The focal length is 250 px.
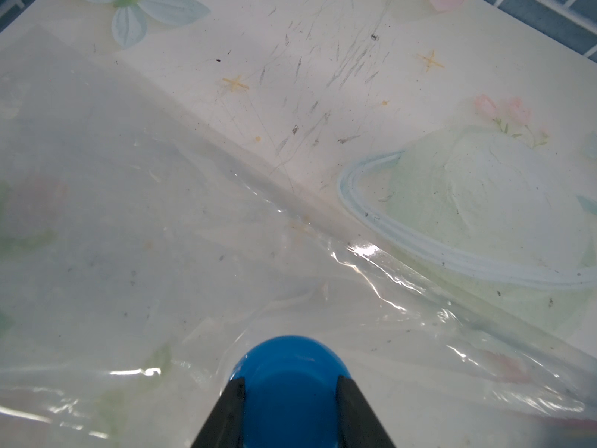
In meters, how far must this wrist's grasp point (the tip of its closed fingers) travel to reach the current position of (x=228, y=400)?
0.026

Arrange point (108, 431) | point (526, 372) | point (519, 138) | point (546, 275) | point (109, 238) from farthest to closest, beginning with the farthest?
1. point (519, 138)
2. point (546, 275)
3. point (526, 372)
4. point (109, 238)
5. point (108, 431)

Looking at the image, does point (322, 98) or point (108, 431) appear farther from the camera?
point (322, 98)

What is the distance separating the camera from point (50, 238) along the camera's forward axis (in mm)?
167

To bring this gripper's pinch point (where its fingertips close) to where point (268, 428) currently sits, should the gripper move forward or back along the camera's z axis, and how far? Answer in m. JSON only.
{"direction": "back", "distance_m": 0.017}

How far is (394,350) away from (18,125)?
0.321m

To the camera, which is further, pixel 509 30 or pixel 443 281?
pixel 509 30

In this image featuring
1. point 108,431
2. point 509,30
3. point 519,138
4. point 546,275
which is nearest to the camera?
point 108,431

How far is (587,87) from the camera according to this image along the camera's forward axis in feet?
0.981

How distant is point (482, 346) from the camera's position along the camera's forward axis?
0.636ft

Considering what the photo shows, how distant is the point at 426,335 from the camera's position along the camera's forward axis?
0.189 meters

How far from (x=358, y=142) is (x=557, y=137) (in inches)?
8.45

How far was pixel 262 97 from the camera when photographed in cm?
22.6

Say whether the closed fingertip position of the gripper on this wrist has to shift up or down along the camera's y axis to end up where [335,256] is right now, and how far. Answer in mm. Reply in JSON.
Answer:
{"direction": "up", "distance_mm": 31}

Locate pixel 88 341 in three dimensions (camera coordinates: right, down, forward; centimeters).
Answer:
(-13.6, 7.1, 15.3)

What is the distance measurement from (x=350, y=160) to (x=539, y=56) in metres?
0.268

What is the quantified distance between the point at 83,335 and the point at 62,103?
168 mm

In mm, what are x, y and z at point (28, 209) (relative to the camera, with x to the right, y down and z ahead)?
(-189, -10, 170)

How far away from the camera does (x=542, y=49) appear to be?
0.305 meters

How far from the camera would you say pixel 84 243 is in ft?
0.556

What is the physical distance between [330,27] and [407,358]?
290mm

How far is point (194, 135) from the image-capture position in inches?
8.11

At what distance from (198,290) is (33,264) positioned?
10.9 centimetres

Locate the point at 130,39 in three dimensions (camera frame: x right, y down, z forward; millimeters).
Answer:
(-146, -150, 222)

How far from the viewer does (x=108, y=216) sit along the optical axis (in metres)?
0.177

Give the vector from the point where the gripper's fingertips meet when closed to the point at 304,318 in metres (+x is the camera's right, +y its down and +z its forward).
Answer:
(0.007, 0.009, 0.086)

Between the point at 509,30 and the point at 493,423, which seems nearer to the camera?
the point at 493,423
